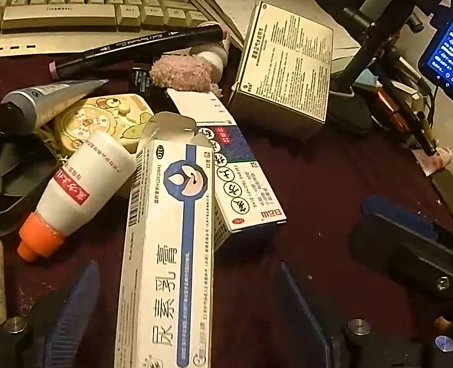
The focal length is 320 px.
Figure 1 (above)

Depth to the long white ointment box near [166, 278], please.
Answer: 11.9 centimetres
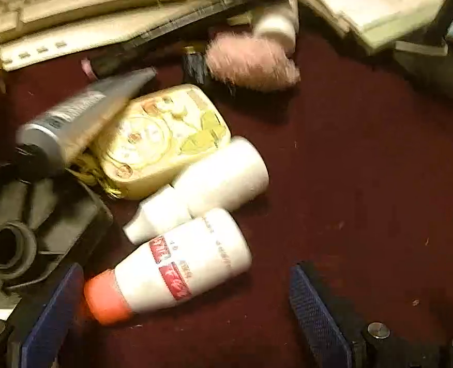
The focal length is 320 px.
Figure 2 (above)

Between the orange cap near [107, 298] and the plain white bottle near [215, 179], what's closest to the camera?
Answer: the orange cap
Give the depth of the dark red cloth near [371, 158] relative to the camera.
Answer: 17.3 centimetres
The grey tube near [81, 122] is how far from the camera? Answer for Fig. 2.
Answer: 11.8 centimetres
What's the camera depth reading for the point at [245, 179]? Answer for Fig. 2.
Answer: 13.2 centimetres
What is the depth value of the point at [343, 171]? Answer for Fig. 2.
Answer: 16.7 centimetres
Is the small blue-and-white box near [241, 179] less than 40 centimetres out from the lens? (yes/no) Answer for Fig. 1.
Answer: yes
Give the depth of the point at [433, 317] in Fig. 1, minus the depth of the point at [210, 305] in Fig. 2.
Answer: 8.2 centimetres
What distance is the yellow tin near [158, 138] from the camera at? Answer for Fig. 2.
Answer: 14.4 centimetres
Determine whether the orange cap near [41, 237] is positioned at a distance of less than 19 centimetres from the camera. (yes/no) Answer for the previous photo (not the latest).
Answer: yes
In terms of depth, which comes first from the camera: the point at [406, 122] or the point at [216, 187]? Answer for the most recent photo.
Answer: the point at [216, 187]
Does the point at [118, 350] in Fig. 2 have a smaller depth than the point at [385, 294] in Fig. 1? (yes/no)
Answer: yes
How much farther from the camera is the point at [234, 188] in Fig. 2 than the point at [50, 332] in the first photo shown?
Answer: 6.5 centimetres
